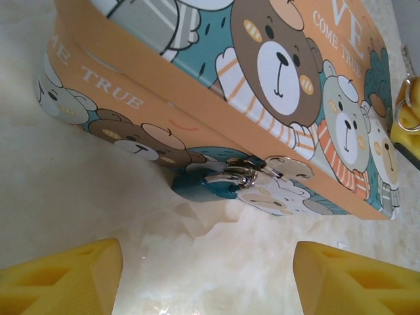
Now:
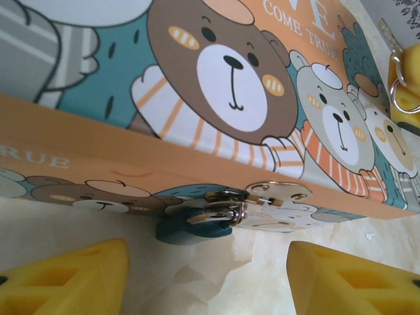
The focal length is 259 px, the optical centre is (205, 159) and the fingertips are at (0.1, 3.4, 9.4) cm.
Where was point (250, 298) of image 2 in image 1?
[228, 250]
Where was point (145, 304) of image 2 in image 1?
[148, 218]
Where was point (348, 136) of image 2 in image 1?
[352, 141]
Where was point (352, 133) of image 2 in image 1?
[356, 140]
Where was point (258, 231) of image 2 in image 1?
[251, 206]
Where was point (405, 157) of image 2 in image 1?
[392, 173]
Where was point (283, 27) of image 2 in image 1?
[324, 38]
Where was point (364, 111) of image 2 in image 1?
[370, 125]
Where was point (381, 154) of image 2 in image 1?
[373, 164]
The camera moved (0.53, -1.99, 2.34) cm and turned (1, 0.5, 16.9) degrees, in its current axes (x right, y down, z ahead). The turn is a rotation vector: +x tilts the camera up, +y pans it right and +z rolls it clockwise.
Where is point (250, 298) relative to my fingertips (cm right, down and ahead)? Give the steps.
Same point in image 1: (228, 250)
Lens distortion: small
Without the rotation = (228, 250) rotated by (-1, -0.5, -16.9) degrees = (252, 245)
Disparity in y = 245 - 298 = -53 px
Pixels from centre = 245 - 159 = 86 px
Depth = (focal length * move down - pixels from centre * move ahead) / disparity = (259 * (-1.99) - 86 * 2.34) / (-53) = (-515.41 - 201.24) / (-53) = -716.65 / (-53) = 13.5 cm
Right of the camera = (x - centre x) * depth / focal length = (250 - 205) * 13.5 / 259 = 2.3 cm
Down from the camera = (y - centre y) * depth / focal length = (298 - 159) * 13.5 / 259 = 7.2 cm
Offset = (right, down, depth) - fingertips = (2.3, 7.2, 13.5) - (0.1, 3.4, 9.4) = (2.2, 3.8, 4.1) cm
Between the fingers? no
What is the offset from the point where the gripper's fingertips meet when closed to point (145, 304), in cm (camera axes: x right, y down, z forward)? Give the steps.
Same point in image 1: (148, 218)
Lens distortion: small
Without the rotation = (148, 218) rotated by (-1, -0.5, -16.9) degrees = (166, 237)
Disparity in y = 237 - 304 = -67 px
Pixels from centre = 237 - 159 = 78 px
Depth = (focal length * move down - pixels from centre * move ahead) / disparity = (259 * (-1.99) - 78 * 2.34) / (-67) = (-515.41 - 182.52) / (-67) = -697.93 / (-67) = 10.4 cm
Right of the camera = (x - centre x) * depth / focal length = (145 - 205) * 10.4 / 259 = -2.4 cm
Down from the camera = (y - centre y) * depth / focal length = (304 - 159) * 10.4 / 259 = 5.8 cm
Offset = (right, down, depth) - fingertips = (-2.4, 5.8, 10.4) - (0.1, 3.4, 9.4) = (-2.5, 2.4, 1.0) cm
Between the fingers? no
